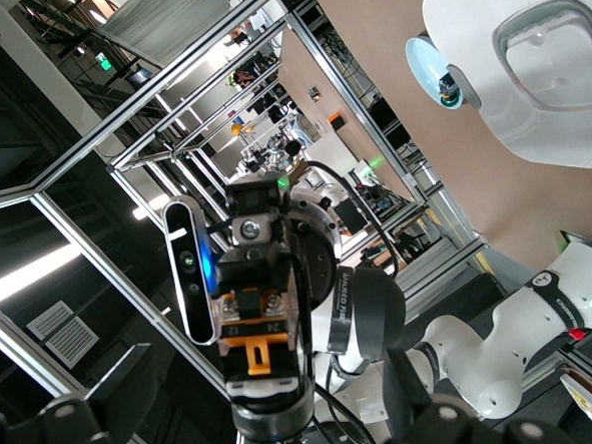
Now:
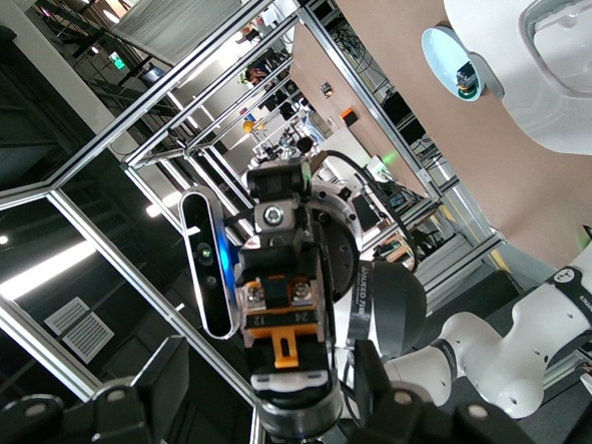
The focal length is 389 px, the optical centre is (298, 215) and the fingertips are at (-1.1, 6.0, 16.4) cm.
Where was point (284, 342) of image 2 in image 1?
[257, 351]
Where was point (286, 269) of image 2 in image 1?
[260, 281]
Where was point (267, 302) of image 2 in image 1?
[241, 313]
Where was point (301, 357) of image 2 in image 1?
[273, 364]
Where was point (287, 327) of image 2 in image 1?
[260, 336]
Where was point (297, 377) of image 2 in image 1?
[269, 383]
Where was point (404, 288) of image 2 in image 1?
[383, 293]
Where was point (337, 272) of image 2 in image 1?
[315, 280]
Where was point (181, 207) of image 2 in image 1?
[165, 216]
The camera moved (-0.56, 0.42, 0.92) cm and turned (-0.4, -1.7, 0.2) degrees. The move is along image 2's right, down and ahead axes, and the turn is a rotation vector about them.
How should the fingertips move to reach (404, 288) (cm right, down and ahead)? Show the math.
Match in image 1: (383, 293)
Lens distortion: small
With the camera's turn undone = (383, 293) rotated by (0.4, 1.7, -0.2) degrees = (395, 290)
Shift in x = 395 - 404 = -9 px, too small to triangulate
Estimated depth ≈ 38.1 cm
Right of the camera = (x - centre x) · depth / focal length = (404 - 298) · 38.1 / 389 = 10.4 cm
Down from the camera = (y - centre y) · depth / focal length = (288 - 215) · 38.1 / 389 = 7.1 cm
From the fingertips = (right, down, depth) - fingertips = (10.4, 7.1, 38.1) - (-1.1, 6.0, 16.4) = (11.5, 1.1, 21.7) cm
Between the fingers? no
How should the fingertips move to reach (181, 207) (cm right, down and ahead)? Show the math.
Match in image 1: (165, 216)
Lens distortion: small
With the camera's turn undone = (165, 216) rotated by (0.4, 1.7, -0.2) degrees = (178, 214)
Shift in y = 214 - 207 = 7 px, too small to triangulate
Estimated depth ≈ 28.4 cm
Right of the camera = (x - centre x) · depth / focal length = (181 - 298) · 28.4 / 389 = -8.5 cm
Down from the camera = (y - centre y) · depth / focal length = (207 - 215) · 28.4 / 389 = -0.6 cm
From the fingertips = (right, down, depth) - fingertips = (-8.5, -0.6, 28.4) - (-1.1, 6.0, 16.4) = (-7.4, -6.6, 12.0) cm
Between the fingers? no
